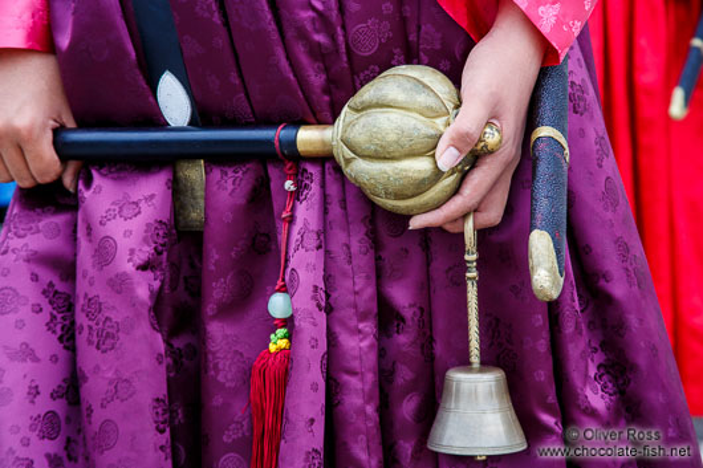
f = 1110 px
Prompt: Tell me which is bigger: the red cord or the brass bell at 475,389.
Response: The brass bell.

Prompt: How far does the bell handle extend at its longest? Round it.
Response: Roughly 6 inches.

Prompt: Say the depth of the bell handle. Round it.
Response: Roughly 44 inches.

